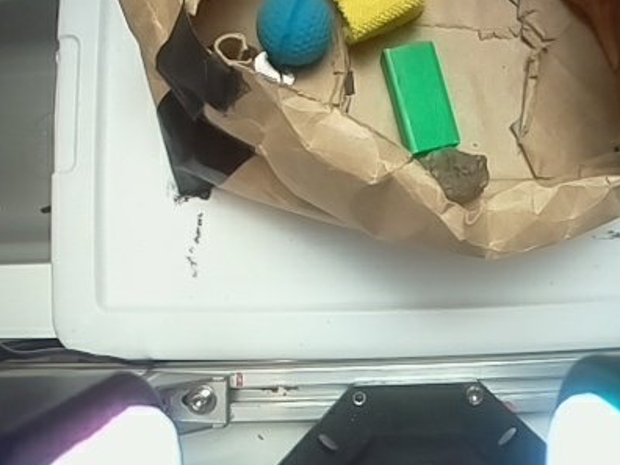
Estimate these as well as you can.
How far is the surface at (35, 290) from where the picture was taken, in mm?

It's 305 mm away.

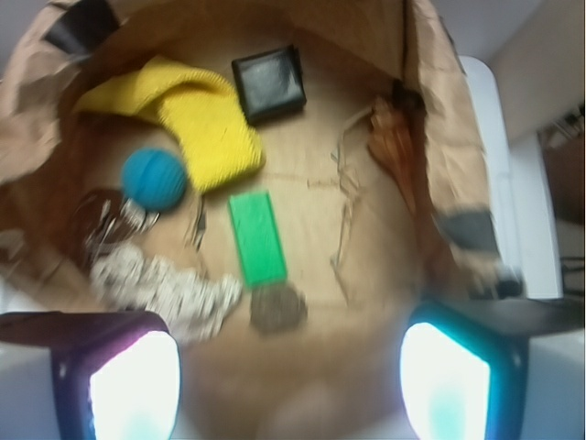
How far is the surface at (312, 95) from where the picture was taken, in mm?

It's 235 mm away.

